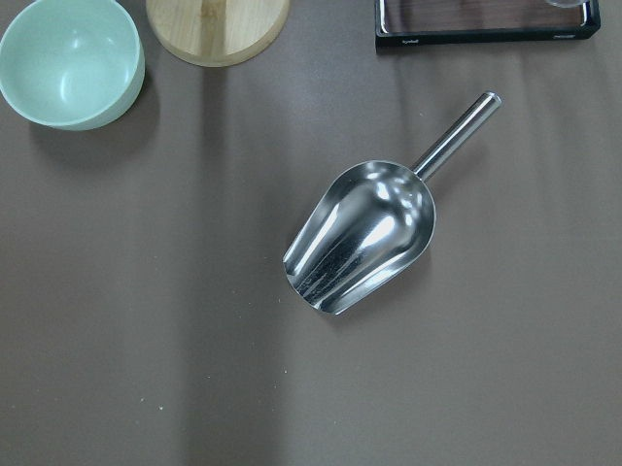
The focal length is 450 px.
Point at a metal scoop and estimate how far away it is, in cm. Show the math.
Location: (370, 227)
Edges: (300, 295), (498, 97)
Apparent size = sqrt((498 - 300)**2 + (295 - 97)**2) = 280 px
Real size ~ 23.8 cm
Depth = focal length * real size / apparent size = 450 * 23.8 / 280 = 38.2 cm
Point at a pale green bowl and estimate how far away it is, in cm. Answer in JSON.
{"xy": [72, 57], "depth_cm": 44.9}
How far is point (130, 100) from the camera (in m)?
0.419
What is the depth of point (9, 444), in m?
0.409
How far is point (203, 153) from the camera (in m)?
0.440
